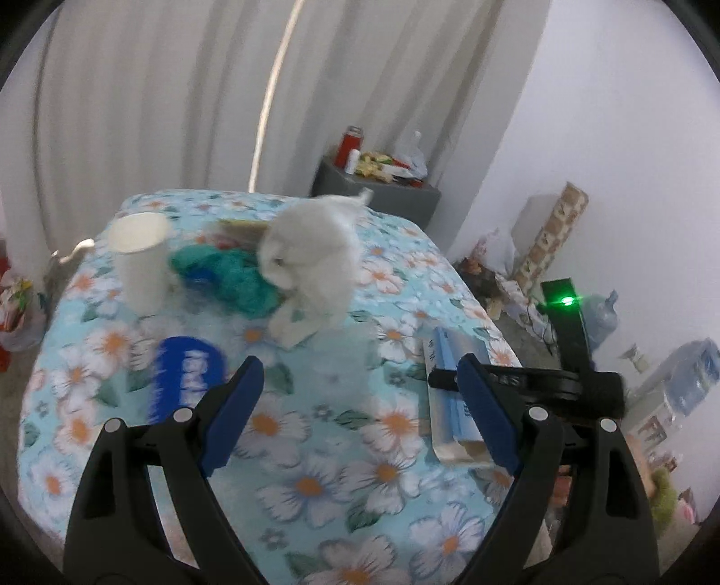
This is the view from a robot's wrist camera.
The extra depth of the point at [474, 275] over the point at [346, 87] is 343mm.
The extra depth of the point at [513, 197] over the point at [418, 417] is 1144mm.
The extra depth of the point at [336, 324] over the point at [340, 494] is 112mm.
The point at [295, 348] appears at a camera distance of 254mm.
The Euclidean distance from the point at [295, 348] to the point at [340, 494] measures 140mm.
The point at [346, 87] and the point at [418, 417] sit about 1236mm from each other.
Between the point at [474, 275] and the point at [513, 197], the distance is 565mm.
